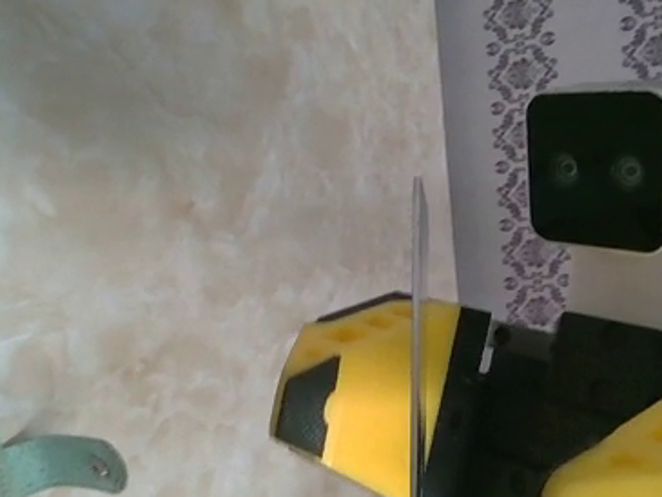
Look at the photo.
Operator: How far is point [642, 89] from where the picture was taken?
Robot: approximately 16.6 cm
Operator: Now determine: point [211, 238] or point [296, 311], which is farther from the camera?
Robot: point [296, 311]
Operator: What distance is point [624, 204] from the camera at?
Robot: approximately 17.3 cm
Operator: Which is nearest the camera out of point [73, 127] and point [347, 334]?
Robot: point [347, 334]
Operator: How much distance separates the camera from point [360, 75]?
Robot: approximately 55.6 cm
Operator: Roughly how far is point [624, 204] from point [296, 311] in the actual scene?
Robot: approximately 29.8 cm
